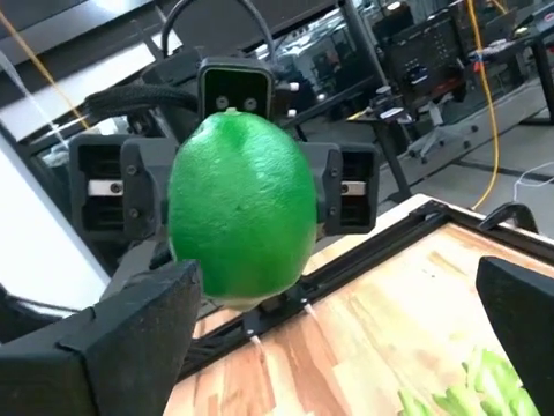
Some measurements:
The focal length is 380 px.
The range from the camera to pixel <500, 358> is 24cm.
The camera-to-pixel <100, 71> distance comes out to 319cm.
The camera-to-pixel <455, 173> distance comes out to 286cm.
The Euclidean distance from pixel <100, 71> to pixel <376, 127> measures 230cm.
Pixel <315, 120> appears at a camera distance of 355cm.
